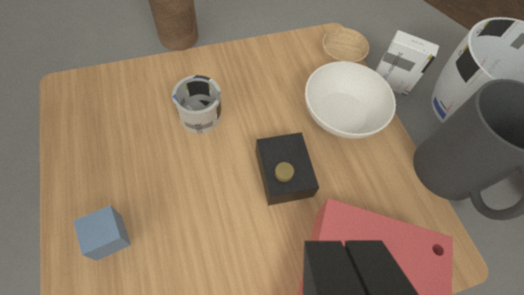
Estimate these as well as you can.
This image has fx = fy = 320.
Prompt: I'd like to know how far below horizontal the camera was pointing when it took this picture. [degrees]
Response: 62 degrees.

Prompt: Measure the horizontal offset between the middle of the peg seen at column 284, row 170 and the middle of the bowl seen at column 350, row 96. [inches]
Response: 5.0 in.

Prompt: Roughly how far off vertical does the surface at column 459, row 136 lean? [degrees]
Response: 0 degrees.

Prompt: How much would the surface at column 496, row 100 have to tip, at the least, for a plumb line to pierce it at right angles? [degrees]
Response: 90 degrees.

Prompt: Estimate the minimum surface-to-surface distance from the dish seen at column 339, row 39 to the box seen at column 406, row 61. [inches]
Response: 0.8 in.

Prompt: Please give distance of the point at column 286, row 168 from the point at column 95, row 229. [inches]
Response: 7.2 in.

